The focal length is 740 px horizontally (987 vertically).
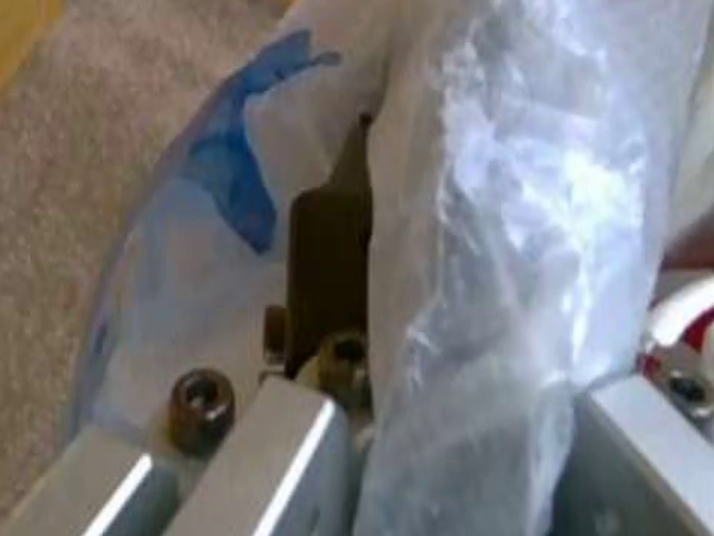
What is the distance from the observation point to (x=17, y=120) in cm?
40.7

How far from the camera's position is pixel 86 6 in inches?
17.31

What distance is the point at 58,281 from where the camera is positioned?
386mm

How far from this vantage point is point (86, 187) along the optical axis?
15.96 inches

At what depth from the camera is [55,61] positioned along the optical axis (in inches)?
16.67

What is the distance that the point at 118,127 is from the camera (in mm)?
421

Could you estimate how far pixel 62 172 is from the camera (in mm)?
404
